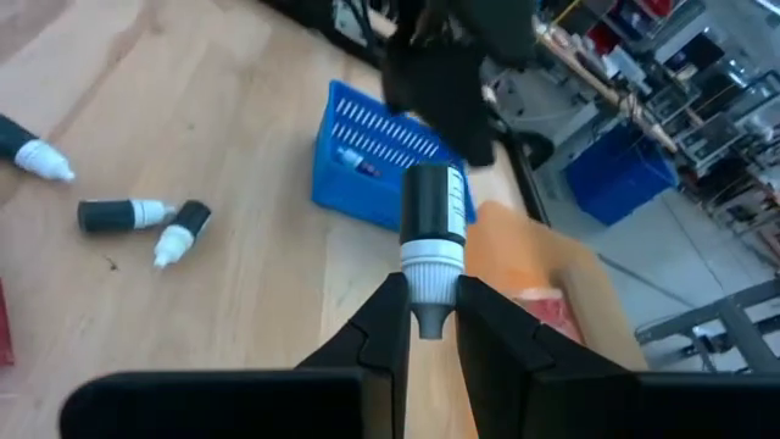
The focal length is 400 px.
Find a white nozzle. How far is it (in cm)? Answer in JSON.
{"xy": [39, 159], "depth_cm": 21.6}
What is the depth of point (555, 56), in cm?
205.0
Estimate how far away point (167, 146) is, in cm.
28.3
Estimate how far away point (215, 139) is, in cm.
31.2
